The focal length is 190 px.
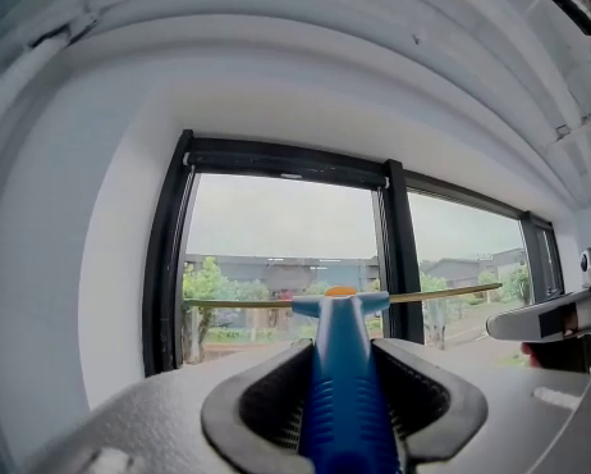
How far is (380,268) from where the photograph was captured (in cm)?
74.4

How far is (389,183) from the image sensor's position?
2.543ft

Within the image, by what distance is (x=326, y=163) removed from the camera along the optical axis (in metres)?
0.785

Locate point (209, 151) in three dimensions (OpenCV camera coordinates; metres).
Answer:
(-0.336, -0.321, 0.706)

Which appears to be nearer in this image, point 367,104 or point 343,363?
point 343,363

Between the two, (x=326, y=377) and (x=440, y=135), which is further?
(x=440, y=135)

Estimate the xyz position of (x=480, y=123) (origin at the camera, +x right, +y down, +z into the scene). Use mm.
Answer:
(867, -590, 603)

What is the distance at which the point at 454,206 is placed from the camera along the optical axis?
910 millimetres

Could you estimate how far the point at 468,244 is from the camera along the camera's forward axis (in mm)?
872

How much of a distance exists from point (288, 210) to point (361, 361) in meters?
0.752

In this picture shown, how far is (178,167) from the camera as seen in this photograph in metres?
0.666

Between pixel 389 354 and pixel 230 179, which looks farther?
pixel 230 179

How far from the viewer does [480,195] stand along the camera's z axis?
0.920m

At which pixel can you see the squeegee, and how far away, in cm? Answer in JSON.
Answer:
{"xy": [344, 383], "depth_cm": 6.8}

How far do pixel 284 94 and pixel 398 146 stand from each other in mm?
503

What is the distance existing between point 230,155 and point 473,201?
1.406 m

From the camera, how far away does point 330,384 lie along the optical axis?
6.9 cm

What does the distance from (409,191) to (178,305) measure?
111.6 cm
